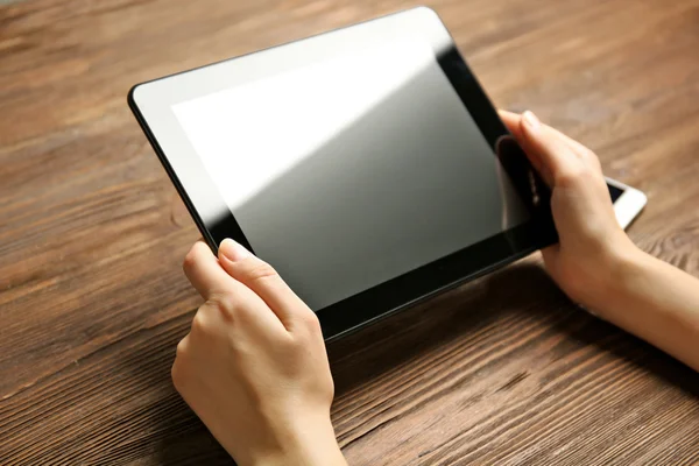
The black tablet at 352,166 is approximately 27 cm in width.
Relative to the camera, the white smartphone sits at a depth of 73 cm.
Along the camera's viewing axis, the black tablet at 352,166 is 64 cm out.
